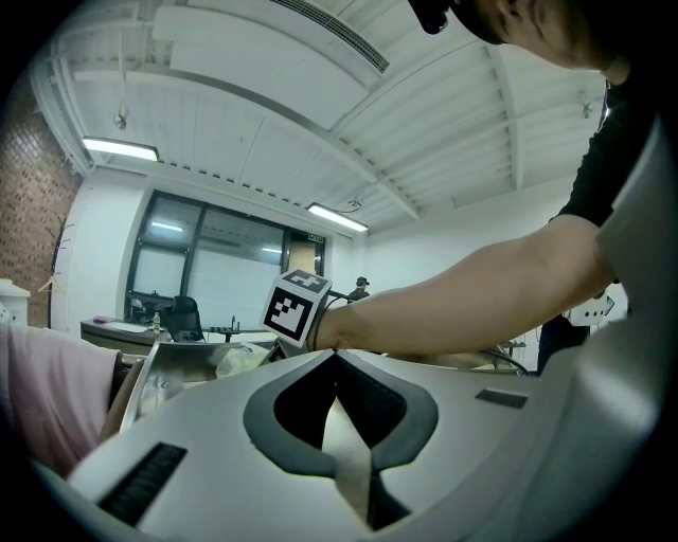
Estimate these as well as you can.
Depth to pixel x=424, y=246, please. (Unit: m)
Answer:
Roughly 2.818 m.
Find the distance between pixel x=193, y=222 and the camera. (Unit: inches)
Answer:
81.4 in from the camera.
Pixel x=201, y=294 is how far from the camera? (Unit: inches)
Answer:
Maybe 82.3 in.
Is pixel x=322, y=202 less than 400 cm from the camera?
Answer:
Yes.
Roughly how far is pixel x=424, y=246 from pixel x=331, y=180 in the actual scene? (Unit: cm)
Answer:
Best guess: 206.5 cm.
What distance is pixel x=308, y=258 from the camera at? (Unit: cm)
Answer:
Pixel x=308, y=258 sits about 350.1 cm away.
